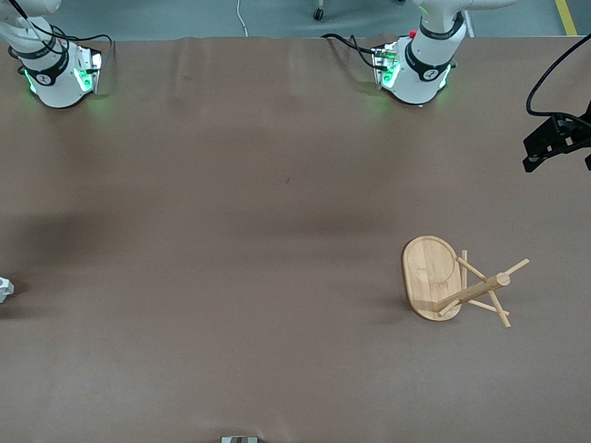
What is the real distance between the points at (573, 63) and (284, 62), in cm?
89.9
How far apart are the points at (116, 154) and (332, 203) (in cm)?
63.4
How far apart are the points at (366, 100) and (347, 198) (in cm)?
33.8
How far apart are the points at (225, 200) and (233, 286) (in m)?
0.243
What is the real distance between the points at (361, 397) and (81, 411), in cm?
65.5
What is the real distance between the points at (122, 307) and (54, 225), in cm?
31.0
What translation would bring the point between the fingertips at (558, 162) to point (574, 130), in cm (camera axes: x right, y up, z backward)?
-5.8, 2.2, 10.3
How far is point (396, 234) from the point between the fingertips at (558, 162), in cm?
51.2
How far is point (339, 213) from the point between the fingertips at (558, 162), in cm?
56.3
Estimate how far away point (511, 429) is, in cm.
96.8
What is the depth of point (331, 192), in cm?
118.5
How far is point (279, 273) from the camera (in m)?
1.105
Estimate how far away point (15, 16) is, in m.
1.049
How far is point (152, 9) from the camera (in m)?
2.547
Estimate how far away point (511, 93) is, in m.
1.292
